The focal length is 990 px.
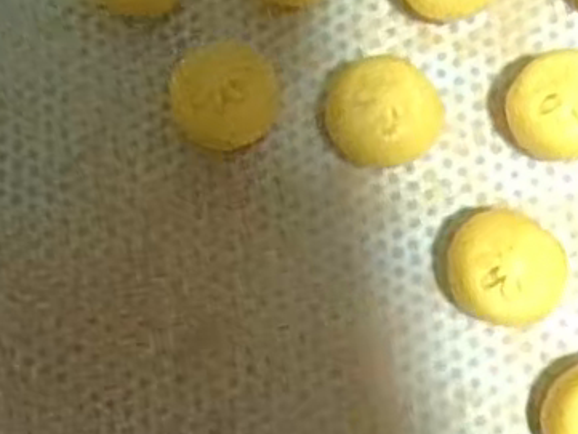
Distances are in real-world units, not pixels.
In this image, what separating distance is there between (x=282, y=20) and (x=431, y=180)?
2.39 inches

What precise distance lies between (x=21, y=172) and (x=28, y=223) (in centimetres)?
1.5

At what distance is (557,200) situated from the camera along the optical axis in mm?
263

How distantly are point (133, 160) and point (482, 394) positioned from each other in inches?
4.42

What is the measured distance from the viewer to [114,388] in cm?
26.2

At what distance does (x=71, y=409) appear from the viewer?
0.26 metres

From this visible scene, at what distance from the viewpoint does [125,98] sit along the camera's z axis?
276 millimetres

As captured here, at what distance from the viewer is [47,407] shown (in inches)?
10.34

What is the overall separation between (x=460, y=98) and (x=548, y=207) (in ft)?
0.12

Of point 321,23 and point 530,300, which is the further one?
point 321,23

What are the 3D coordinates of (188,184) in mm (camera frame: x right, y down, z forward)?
(-28, -9, 270)

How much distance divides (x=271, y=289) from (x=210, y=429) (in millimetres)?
40

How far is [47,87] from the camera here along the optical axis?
0.28m

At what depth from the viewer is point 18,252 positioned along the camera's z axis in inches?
10.61

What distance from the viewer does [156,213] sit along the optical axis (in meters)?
0.27

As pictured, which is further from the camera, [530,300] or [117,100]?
[117,100]

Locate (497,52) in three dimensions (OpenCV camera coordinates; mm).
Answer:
(57, -45, 270)

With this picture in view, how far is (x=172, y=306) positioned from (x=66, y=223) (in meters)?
0.04

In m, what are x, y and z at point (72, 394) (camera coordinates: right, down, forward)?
(-0.057, 0.047, 0.263)

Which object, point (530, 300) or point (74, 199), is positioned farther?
point (74, 199)

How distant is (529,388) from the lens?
25.5cm
